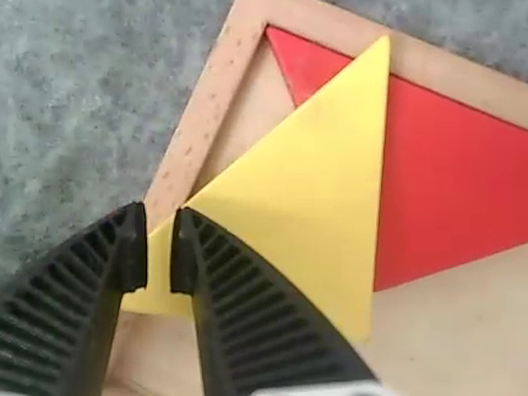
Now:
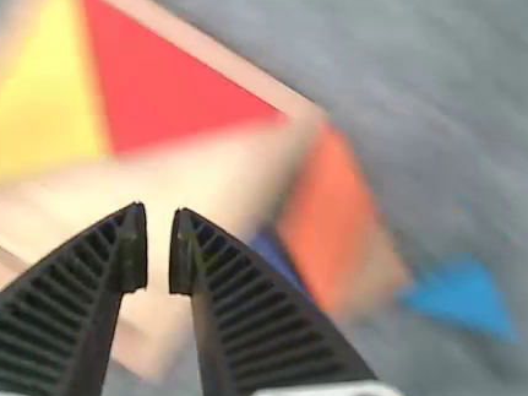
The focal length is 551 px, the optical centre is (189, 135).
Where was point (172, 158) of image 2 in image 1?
[473, 277]
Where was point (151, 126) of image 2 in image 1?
[439, 235]
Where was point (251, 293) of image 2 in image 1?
on the gripper
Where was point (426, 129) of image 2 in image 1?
out of view
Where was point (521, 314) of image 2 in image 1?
out of view
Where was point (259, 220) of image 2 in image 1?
out of view
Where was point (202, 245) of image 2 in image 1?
on the gripper
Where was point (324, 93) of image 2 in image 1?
out of view
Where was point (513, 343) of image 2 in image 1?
out of view
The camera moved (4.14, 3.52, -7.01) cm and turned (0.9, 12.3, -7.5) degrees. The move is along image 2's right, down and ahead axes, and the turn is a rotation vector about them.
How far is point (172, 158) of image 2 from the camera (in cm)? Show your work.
Match in image 1: (473, 277)
Lens distortion: small
With the camera's turn undone = (473, 277) rotated by (-0.9, -12.3, 7.5) degrees = (318, 301)
Shift in x = 318 - 172 = 146 px
Pixels from centre = 318 - 189 = 129 px
Depth = (focal length * move right - pixels from centre * move ahead) / shift = (551 * 4.14 - 129 * (-7.01)) / 146 = (2281.14 - (-904.29)) / 146 = 3185.43 / 146 = 21.8 cm
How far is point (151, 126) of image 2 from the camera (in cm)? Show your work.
Match in image 1: (439, 235)
Lens distortion: small
With the camera's turn undone = (439, 235) rotated by (-0.9, -12.3, 7.5) degrees = (294, 259)
Shift in x = 294 - 151 = 143 px
Pixels from centre = 294 - 189 = 105 px
Depth = (focal length * move right - pixels from centre * move ahead) / shift = (551 * 4.14 - 105 * (-7.01)) / 143 = (2281.14 - (-736.05)) / 143 = 3017.19 / 143 = 21.1 cm
